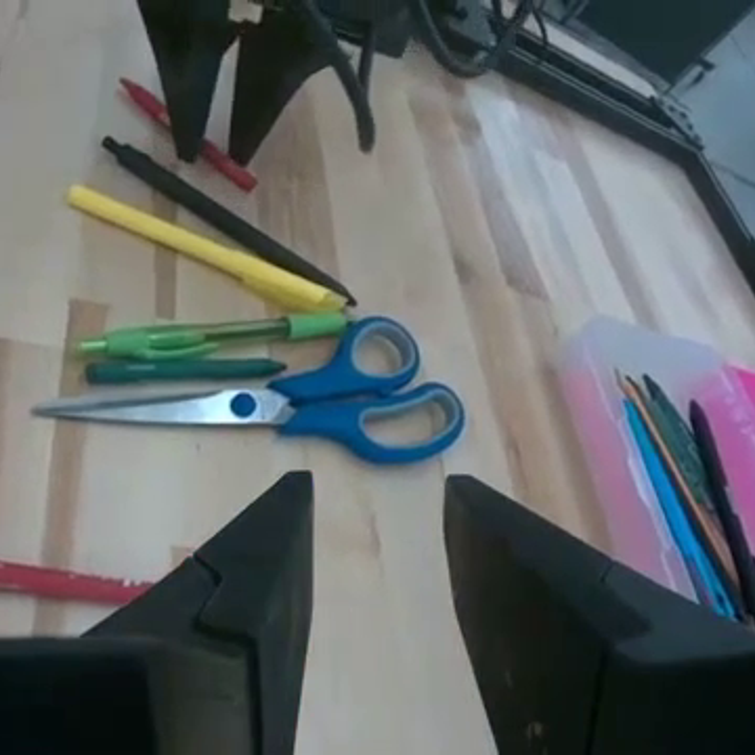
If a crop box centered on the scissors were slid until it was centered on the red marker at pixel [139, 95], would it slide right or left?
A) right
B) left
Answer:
B
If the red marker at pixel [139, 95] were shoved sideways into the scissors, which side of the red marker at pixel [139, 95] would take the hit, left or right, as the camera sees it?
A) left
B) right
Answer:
B
